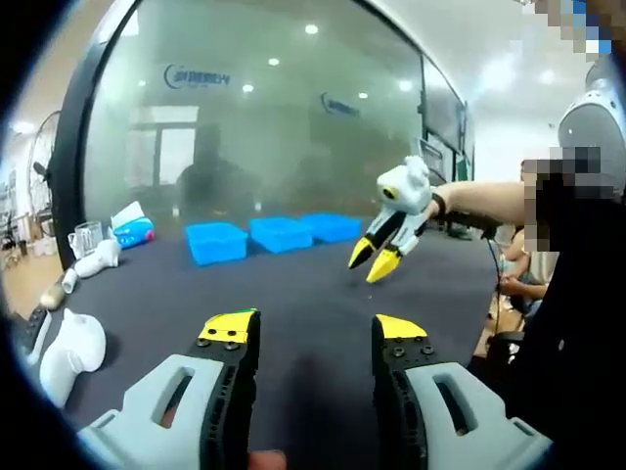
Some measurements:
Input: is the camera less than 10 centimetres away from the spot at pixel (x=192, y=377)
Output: yes
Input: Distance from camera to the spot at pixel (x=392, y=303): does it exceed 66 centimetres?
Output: no
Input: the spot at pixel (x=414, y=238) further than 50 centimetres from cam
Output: no
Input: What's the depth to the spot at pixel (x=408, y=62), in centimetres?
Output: 110.6
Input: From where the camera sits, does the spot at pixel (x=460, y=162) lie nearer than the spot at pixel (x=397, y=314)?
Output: no
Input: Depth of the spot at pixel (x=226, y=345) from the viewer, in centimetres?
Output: 7.1
